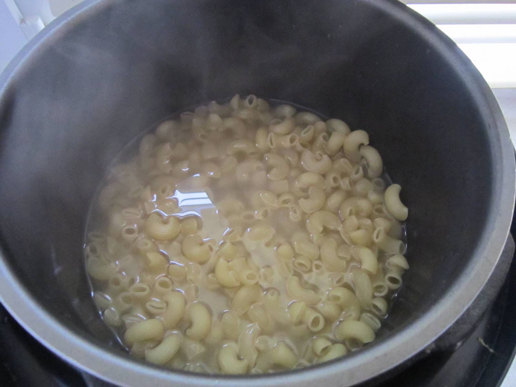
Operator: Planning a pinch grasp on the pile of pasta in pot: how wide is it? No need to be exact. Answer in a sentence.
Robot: The real-world width of the pile of pasta in pot is close to 19 cm.
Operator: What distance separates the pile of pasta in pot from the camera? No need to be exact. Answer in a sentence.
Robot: The pile of pasta in pot has a depth from the camera of 41 cm.
